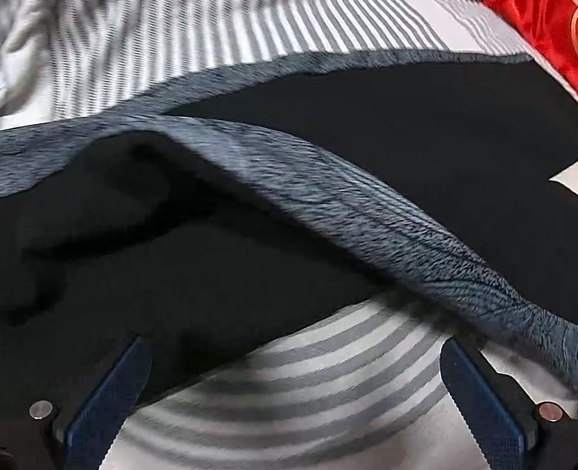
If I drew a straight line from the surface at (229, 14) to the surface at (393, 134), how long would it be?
Around 18.9 cm
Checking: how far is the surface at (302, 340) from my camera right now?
Around 17.9 cm
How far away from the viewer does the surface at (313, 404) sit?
Around 16.9 cm
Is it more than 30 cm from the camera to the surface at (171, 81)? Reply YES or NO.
NO
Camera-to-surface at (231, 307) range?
Around 17.3 cm
